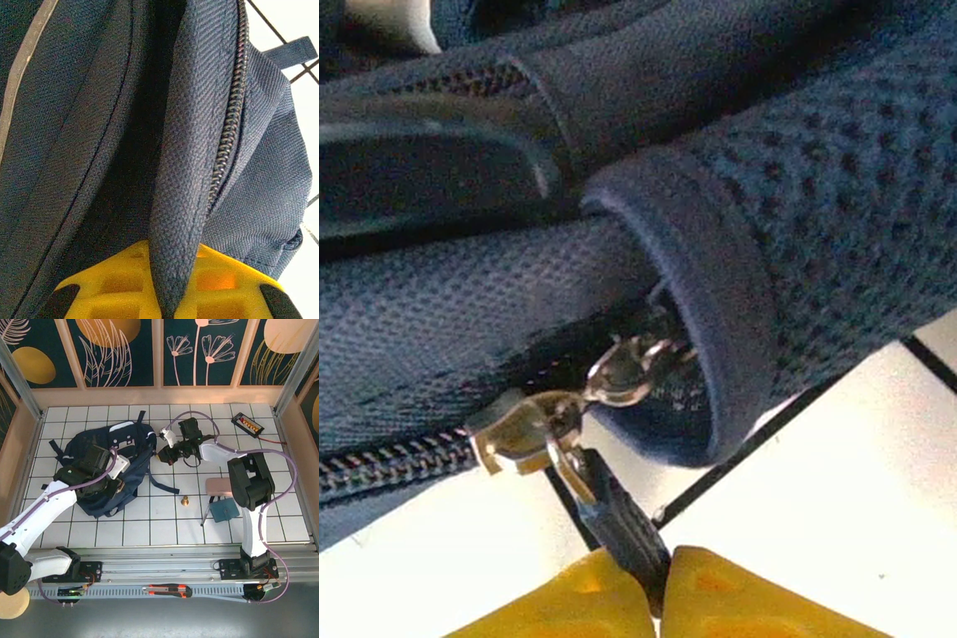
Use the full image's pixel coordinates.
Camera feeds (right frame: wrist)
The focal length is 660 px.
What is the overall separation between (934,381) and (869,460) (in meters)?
0.025

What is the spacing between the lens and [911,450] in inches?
6.13

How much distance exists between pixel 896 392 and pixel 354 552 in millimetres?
178

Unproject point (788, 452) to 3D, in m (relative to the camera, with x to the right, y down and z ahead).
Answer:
(0.039, 0.035, 0.168)

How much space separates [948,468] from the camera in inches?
5.94

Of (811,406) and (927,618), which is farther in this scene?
(811,406)

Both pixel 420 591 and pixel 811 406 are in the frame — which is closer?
pixel 811 406

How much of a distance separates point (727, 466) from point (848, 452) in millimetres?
32

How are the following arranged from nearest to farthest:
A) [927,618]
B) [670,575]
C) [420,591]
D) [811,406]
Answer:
[670,575] < [927,618] < [811,406] < [420,591]

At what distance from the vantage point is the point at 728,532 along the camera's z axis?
167 mm

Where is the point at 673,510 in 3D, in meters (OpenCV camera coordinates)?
(0.010, 0.052, 0.175)

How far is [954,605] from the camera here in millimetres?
140

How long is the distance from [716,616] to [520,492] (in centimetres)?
13.6

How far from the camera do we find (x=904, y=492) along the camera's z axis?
0.502ft

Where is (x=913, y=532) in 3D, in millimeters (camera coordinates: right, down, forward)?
(64, 50, 149)

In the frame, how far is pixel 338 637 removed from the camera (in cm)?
20.6

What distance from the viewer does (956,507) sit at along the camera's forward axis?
14.7 cm

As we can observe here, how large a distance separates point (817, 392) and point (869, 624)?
0.057 m

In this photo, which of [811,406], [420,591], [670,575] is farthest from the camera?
[420,591]

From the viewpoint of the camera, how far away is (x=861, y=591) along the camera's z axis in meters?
0.149

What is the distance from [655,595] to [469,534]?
0.452 ft

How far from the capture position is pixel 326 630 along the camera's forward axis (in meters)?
0.209
